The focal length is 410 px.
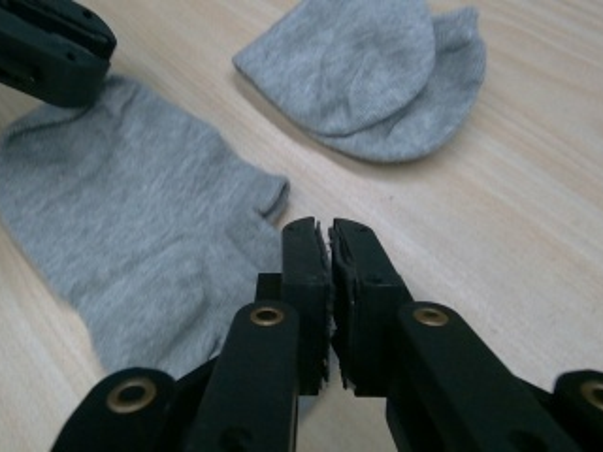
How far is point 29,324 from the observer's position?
0.433ft

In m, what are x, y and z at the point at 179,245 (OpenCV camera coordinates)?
(-0.040, 0.007, 0.134)

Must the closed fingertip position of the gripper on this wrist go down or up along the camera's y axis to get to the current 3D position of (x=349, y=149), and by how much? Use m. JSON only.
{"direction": "up", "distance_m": 0.036}

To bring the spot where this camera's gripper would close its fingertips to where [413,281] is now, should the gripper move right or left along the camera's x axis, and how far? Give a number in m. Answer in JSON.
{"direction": "right", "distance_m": 0.032}

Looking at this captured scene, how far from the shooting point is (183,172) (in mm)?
142

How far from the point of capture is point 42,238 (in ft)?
0.456

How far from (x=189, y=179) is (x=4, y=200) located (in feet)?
0.231

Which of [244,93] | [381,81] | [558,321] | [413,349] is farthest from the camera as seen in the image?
[244,93]

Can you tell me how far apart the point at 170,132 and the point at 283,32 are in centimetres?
6.1

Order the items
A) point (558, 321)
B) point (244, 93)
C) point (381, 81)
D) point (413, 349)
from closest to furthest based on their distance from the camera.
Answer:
point (413, 349), point (558, 321), point (381, 81), point (244, 93)

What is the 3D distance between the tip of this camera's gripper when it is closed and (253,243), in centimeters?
2.6

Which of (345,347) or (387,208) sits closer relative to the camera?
(345,347)

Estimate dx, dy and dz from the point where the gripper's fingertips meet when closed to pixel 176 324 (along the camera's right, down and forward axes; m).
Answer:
(-0.043, 0.021, 0.010)

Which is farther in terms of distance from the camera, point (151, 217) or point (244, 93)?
point (244, 93)

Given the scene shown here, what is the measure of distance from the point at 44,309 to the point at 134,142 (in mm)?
68

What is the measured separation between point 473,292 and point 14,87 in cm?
16.0

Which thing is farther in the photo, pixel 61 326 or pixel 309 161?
pixel 309 161

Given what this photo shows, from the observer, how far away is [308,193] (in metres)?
0.150

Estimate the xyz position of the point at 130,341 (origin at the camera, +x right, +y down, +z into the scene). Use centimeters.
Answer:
(-5.1, 3.5, 12.1)

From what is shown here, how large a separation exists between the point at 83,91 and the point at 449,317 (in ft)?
0.422

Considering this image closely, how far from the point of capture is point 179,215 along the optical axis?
0.454ft

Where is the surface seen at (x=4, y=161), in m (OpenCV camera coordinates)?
(-0.112, -0.025, 0.150)

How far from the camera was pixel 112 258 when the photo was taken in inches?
5.29

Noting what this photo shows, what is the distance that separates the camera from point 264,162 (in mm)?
156

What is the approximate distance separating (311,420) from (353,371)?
0.174 ft

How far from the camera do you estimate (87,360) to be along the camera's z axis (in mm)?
127

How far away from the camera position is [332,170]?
0.154 metres
